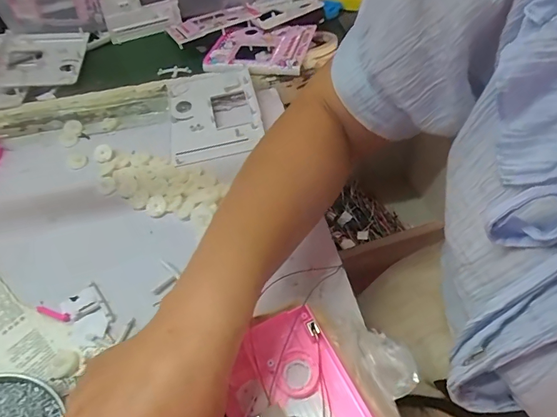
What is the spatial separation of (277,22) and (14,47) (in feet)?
1.343

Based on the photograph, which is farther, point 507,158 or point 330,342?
point 330,342

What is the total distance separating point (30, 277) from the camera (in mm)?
391

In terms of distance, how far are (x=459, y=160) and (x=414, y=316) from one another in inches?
7.75

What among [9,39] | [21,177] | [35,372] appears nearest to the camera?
[35,372]

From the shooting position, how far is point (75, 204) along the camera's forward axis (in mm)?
455

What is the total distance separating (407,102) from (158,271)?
0.877 ft

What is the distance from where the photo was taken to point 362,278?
76.8cm

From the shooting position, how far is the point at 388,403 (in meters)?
0.272

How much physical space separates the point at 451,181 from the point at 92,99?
1.590 feet

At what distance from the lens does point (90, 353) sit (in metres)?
0.341

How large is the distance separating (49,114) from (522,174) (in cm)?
56.3

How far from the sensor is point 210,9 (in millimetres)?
702

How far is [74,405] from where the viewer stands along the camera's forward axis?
21.6 centimetres

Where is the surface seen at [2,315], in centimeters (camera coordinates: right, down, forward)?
(-25.1, 9.8, 37.4)

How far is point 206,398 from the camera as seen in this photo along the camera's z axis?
0.211 meters

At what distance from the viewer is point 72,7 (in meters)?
0.665

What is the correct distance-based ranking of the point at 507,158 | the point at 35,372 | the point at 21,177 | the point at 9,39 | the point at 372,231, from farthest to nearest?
the point at 372,231
the point at 9,39
the point at 21,177
the point at 35,372
the point at 507,158

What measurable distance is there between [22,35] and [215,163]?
43.6cm

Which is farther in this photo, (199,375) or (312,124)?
(312,124)

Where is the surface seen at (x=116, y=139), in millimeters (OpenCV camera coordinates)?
(-208, -89, 525)

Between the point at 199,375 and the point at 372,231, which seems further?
the point at 372,231

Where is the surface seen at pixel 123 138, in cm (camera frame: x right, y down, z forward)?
(-19.9, -9.0, 52.5)
